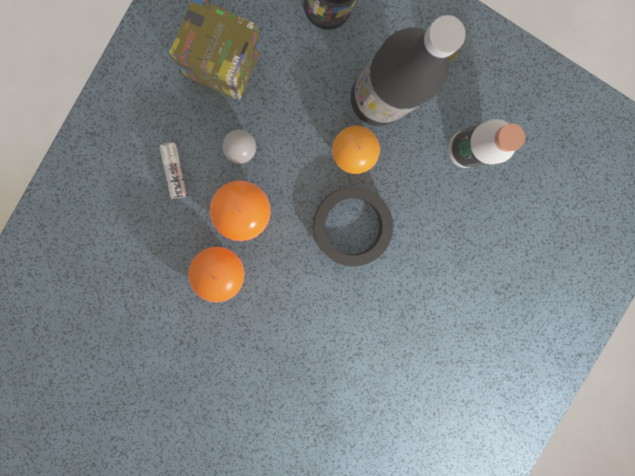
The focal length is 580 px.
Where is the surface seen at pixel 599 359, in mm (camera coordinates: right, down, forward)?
(718, 309, 1475)

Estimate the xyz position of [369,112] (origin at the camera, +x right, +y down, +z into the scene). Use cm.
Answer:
(6.4, -15.3, 70.8)

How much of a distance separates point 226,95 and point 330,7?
0.586 ft

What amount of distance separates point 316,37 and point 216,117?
16.7cm

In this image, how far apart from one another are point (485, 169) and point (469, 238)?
3.79 inches

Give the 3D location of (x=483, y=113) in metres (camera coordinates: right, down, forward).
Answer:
(0.225, -0.169, 0.790)

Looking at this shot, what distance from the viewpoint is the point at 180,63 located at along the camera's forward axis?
66.4cm

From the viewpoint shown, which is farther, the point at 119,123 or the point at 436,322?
the point at 436,322

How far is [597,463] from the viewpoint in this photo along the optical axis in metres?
1.494

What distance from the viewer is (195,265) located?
0.718 m

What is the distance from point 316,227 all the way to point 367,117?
15.5 centimetres

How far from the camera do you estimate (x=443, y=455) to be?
81.8 centimetres

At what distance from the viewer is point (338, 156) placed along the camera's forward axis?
2.406 ft

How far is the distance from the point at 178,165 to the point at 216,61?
0.165 meters

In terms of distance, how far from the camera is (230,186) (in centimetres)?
71.4

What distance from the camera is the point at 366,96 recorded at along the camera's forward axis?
671 millimetres

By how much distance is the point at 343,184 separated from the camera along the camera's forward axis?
0.780m

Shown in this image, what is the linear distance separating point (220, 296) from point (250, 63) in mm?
288

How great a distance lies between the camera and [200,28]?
0.627 metres
